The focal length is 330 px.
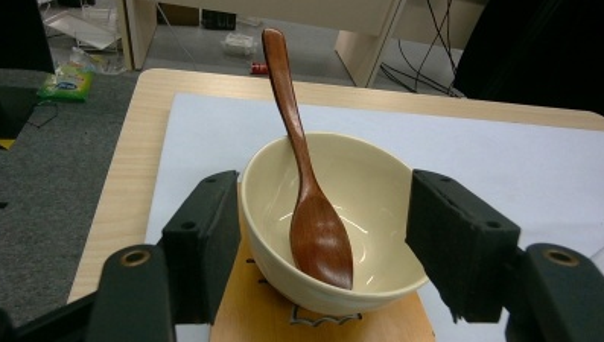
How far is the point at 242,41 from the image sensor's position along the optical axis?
192.2 centimetres

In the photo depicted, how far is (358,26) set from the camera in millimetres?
1633

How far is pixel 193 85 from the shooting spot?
1.321 feet

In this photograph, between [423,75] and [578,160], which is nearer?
[578,160]

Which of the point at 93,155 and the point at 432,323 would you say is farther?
the point at 93,155

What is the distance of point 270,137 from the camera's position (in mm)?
327

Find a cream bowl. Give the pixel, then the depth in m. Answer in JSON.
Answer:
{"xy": [371, 216], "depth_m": 0.242}

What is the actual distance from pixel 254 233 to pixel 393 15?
1.701 meters

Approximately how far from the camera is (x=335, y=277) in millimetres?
196

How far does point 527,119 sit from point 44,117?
147.9 cm

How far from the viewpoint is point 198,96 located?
0.351 metres

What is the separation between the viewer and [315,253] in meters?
0.199

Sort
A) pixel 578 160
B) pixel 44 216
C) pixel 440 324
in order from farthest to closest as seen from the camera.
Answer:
pixel 44 216 → pixel 578 160 → pixel 440 324

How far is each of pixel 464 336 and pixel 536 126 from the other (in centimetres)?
38.3

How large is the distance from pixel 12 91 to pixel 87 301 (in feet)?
5.248

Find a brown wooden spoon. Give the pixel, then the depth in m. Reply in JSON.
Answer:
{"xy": [311, 216], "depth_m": 0.206}

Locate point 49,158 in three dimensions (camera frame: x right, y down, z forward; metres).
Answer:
(-0.832, -0.040, 1.066)

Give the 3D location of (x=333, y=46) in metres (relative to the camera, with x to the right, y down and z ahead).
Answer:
(0.226, -0.881, 2.328)

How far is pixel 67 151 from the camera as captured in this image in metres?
1.107
